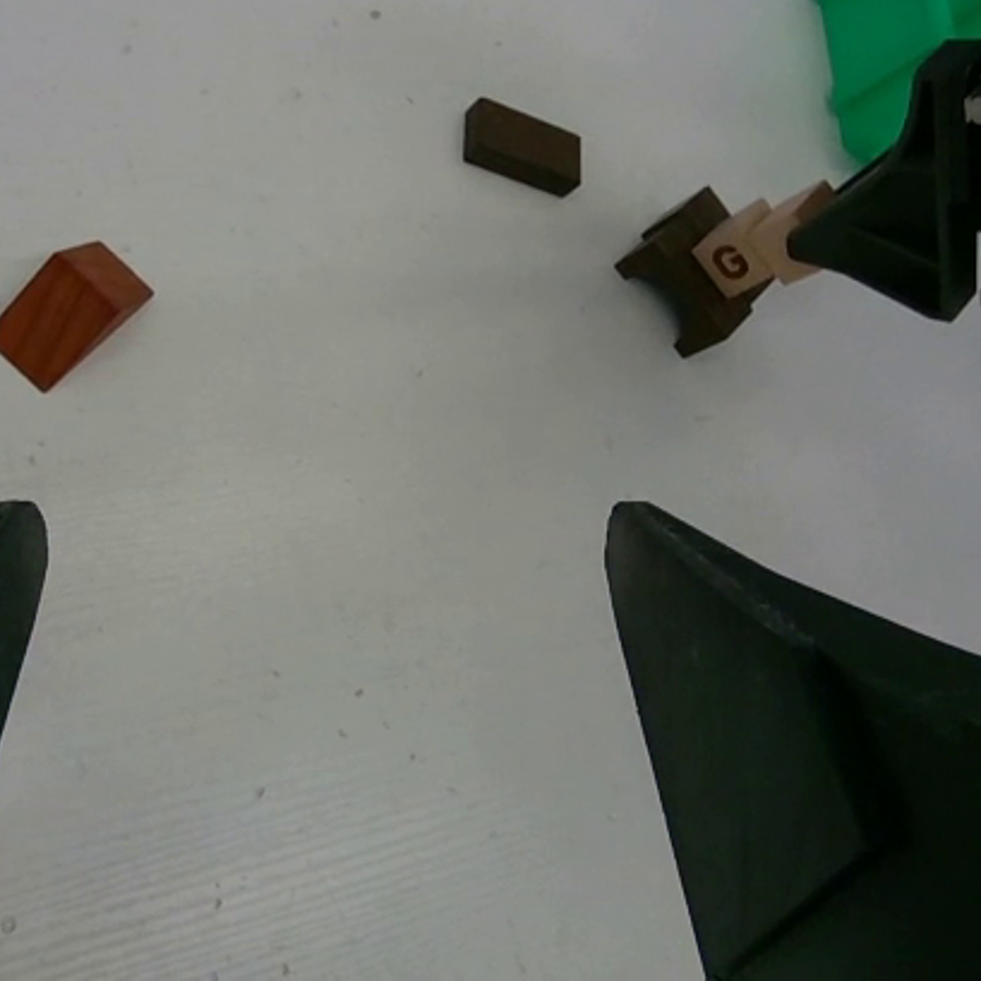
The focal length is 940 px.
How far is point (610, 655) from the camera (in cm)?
40.6
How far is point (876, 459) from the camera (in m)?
0.526
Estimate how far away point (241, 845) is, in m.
0.320
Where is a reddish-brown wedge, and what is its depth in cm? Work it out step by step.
Location: (68, 310)
Endpoints: (13, 364), (118, 259)
Size in pixels = √((118 - 13)² + (364 - 259)²) = 148 px
Actual size ≈ 5.5 cm
Distance from the camera = focal length · actual size / size in pixels = 940 · 5.5 / 148 = 34.9 cm
